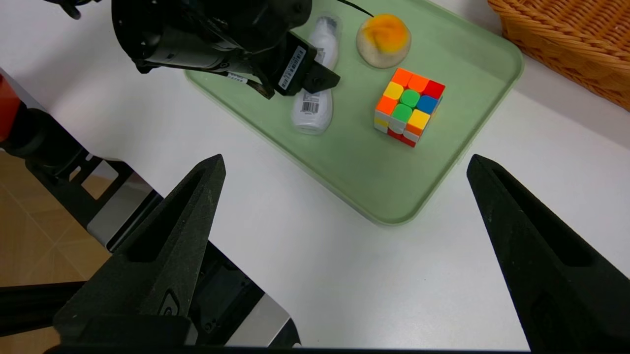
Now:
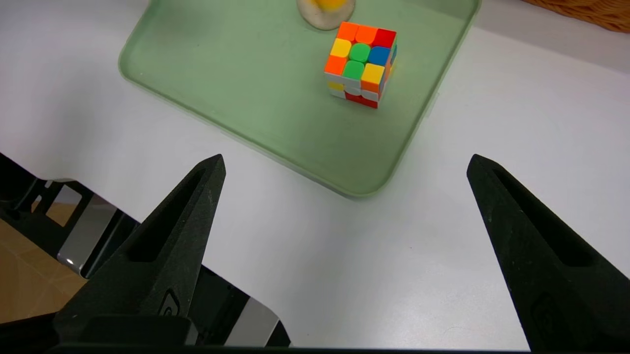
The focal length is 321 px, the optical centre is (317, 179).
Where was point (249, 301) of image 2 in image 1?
[263, 297]
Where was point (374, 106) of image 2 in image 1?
[412, 145]
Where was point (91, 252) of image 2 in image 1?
[119, 229]
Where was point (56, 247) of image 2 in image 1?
[87, 217]
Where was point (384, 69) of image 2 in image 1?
[429, 117]
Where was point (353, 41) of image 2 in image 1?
[405, 87]
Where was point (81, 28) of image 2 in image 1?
hidden
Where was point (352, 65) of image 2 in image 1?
[401, 108]
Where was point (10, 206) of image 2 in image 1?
[51, 172]
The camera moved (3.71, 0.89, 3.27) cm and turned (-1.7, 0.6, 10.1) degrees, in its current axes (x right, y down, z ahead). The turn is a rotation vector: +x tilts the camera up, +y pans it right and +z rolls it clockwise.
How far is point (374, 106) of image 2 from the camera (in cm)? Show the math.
Match in image 1: (412, 145)
Lens distortion: small
Corrected for the turn = (412, 145) rotated by (1.7, -0.6, -10.1) degrees = (401, 120)
Shift in x = 401 - 374 = 27 px
Pixels from centre = 401 - 317 = 84 px
Depth = (focal length × move right - pixels from centre × move ahead) / shift = (321 × 3.71 - 84 × 3.27) / 27 = (1190.91 - 274.68) / 27 = 916.23 / 27 = 33.9 cm
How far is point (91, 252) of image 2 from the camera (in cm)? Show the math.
Match in image 1: (119, 229)
Lens distortion: small
Corrected for the turn = (119, 229) rotated by (1.7, -0.6, -10.1) degrees = (127, 254)
Shift in x = 127 - 91 = 36 px
Pixels from centre = 127 - 317 = -190 px
Depth = (focal length × move right - pixels from centre × move ahead) / shift = (321 × 3.71 - (-190) × 3.27) / 36 = (1190.91 - (-621.3)) / 36 = 1812.21 / 36 = 50.3 cm
